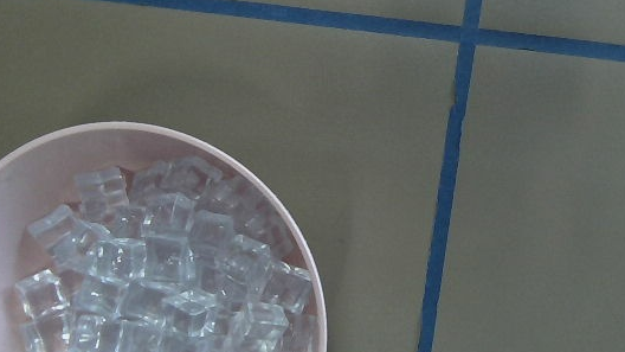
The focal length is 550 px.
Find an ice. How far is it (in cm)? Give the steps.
Pixel: (40, 293)
Opposite edges: (33, 275), (48, 312)
Size in the image = sqrt((48 - 33)^2 + (312 - 275)^2) = 40 px
Actual size: about 2.4 cm
Distance = focal length * actual size / size in the image = 550 * 2.4 / 40 = 33.0 cm
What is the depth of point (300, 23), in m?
0.350
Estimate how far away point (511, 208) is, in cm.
34.5
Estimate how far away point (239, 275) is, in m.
0.300
